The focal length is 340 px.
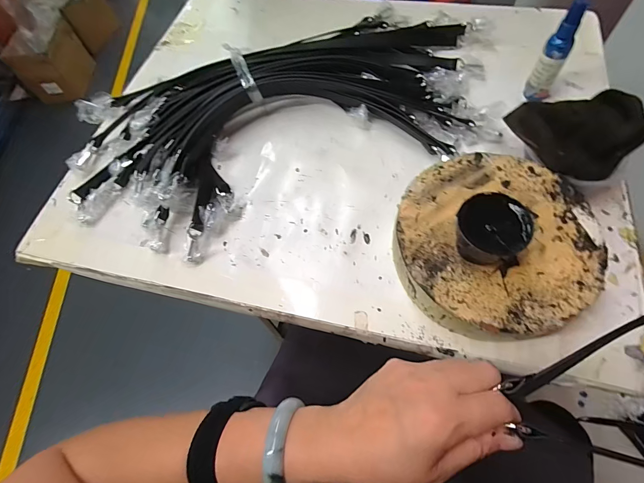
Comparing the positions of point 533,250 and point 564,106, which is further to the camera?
point 564,106

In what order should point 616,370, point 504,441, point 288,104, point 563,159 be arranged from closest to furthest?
point 504,441 < point 616,370 < point 563,159 < point 288,104

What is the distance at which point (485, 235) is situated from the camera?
294 mm

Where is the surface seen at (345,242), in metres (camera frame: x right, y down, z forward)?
(0.029, 0.000, 0.411)

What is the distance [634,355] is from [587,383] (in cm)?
5.6

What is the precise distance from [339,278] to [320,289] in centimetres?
2.5

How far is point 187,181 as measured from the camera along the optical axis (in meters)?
0.440

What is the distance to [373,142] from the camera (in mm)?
472

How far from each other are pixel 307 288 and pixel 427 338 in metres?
0.141

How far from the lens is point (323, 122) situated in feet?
1.619

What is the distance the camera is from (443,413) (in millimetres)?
203

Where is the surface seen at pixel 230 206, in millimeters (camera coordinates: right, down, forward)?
(-116, -45, 436)

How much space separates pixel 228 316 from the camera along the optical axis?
47.18 inches

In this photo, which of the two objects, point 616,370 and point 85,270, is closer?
point 616,370

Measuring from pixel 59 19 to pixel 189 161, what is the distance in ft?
6.637

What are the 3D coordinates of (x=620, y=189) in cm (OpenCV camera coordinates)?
(36.6, -6.4, 40.4)

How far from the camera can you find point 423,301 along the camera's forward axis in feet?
1.144

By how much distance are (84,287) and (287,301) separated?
134.3cm

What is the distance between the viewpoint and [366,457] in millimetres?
211

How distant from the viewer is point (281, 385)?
48.9 centimetres

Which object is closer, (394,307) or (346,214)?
(394,307)

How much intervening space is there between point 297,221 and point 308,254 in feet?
0.156

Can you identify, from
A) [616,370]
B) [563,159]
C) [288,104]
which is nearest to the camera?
[616,370]
